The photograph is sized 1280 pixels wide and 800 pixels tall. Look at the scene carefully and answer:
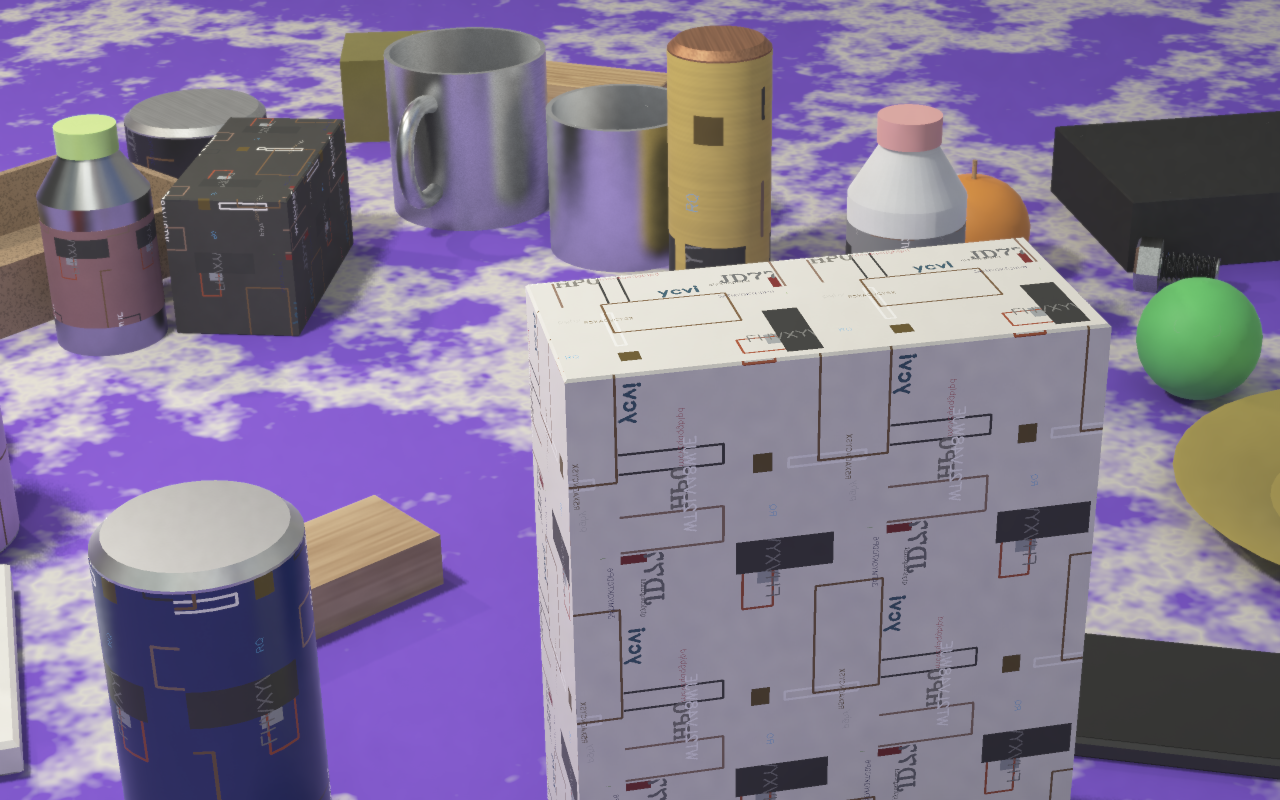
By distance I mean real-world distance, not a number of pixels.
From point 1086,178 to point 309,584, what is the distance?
64.7 cm

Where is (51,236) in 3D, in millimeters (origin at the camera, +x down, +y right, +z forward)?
(-79, -286, 1044)

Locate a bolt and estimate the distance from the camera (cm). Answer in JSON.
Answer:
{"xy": [1167, 265], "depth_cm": 110.7}

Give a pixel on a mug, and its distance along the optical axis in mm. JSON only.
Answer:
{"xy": [468, 127], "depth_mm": 1182}

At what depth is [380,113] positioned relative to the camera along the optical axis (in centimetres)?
133.9

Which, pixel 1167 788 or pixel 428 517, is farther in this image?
pixel 428 517

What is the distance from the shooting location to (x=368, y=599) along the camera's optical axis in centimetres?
83.9

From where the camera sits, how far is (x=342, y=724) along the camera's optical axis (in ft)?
2.55

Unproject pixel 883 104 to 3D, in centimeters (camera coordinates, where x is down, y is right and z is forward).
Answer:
(-19.2, 15.8, 139.7)

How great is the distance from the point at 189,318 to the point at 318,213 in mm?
87

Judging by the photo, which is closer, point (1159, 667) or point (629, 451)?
point (629, 451)

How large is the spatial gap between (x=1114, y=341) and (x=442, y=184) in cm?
38.2

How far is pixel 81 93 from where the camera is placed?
4.743 feet

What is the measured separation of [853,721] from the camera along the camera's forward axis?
0.63 metres

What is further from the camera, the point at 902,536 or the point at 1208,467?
the point at 1208,467

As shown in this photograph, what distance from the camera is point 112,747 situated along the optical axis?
0.77 meters

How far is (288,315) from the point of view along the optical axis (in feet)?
3.54

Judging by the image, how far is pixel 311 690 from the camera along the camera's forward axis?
2.227 ft

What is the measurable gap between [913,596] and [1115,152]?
0.63 m
